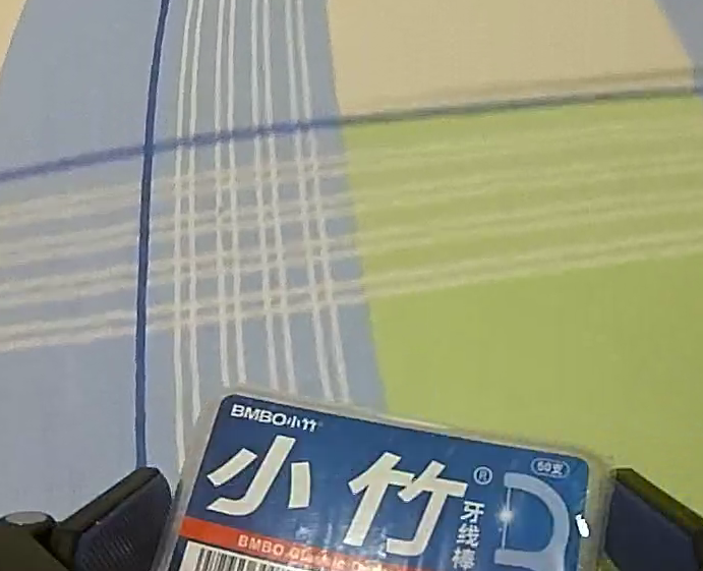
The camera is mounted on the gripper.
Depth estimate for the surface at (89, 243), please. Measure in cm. 25.5 centimeters
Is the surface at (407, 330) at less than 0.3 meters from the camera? yes
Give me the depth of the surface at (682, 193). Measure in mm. 250 millimeters
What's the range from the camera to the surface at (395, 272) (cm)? 24.1 centimeters
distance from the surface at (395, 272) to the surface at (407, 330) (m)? 0.021 meters
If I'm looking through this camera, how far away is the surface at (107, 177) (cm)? 26.9 centimeters
